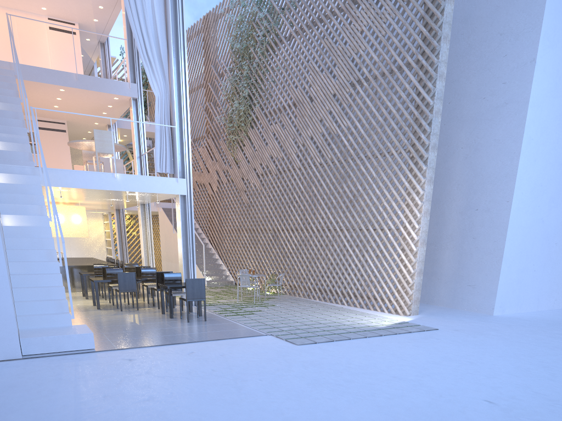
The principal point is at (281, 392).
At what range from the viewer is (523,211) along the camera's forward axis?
492 cm

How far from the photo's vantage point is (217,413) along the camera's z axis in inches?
85.3

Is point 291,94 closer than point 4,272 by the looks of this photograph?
No

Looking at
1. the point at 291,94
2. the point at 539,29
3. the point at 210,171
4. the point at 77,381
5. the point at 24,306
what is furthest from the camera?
the point at 210,171

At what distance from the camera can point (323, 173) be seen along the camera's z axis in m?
5.62

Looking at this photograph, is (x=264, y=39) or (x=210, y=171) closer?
(x=264, y=39)

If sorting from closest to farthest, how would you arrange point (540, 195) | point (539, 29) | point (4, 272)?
point (4, 272) → point (539, 29) → point (540, 195)

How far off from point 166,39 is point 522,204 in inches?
161

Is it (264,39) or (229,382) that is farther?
(264,39)

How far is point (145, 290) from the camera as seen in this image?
6889 millimetres

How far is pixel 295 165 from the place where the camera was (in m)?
6.03

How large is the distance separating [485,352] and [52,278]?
3.46 meters

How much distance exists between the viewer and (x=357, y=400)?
7.78ft

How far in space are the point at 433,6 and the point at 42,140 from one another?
6188mm

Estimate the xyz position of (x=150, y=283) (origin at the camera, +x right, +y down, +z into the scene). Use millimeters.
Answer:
(-1637, -1367, 5671)

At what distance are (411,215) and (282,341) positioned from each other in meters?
2.22

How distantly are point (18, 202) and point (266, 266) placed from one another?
3.64 m

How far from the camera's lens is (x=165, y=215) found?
328 inches

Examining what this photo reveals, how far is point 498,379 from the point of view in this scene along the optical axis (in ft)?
9.13

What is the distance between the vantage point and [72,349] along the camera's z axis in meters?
3.21

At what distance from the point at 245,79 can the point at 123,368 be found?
577 cm

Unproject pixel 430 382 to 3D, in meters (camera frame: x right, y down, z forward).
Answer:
(0.89, -0.05, 2.68)

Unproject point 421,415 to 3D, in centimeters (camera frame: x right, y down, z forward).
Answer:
(68, 12, 218)
